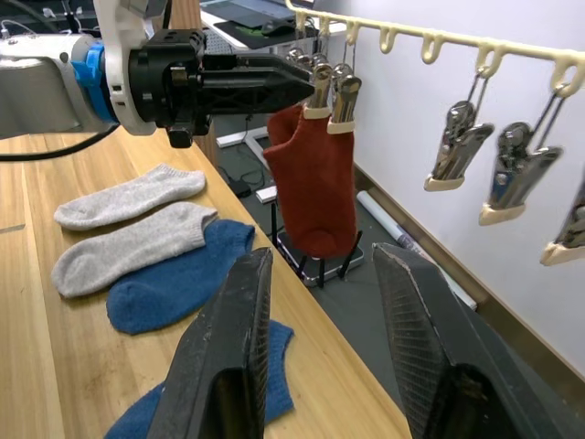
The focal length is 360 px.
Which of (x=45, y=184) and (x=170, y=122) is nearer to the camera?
(x=170, y=122)

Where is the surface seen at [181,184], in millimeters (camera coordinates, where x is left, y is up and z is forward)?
(154, 46, 490)

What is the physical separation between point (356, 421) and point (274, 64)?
290 millimetres

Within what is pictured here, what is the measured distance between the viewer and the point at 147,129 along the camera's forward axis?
25.0cm

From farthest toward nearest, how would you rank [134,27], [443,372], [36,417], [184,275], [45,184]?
[45,184]
[184,275]
[36,417]
[134,27]
[443,372]

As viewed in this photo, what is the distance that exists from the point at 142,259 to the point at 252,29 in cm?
94.8

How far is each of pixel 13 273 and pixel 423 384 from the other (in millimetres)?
470

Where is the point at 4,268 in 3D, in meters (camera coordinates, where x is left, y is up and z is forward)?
(0.326, -0.057, 0.396)

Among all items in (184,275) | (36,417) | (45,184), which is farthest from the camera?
(45,184)

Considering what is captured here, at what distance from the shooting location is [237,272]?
0.272 ft

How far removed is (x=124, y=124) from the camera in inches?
9.37

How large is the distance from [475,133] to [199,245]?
313 millimetres

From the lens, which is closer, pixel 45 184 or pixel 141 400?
pixel 141 400

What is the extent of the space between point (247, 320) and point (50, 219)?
0.491 meters

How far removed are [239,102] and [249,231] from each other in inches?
8.53

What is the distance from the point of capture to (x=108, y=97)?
9.33 inches

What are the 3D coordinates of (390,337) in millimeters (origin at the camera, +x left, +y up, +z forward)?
(-24, -30, 88)

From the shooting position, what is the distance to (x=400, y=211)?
1290mm

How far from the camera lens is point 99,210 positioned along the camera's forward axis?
450mm

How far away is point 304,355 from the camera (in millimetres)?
343

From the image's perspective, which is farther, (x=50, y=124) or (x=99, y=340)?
(x=99, y=340)

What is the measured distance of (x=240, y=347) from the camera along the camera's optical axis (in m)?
0.063

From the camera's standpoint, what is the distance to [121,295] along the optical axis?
0.357 m
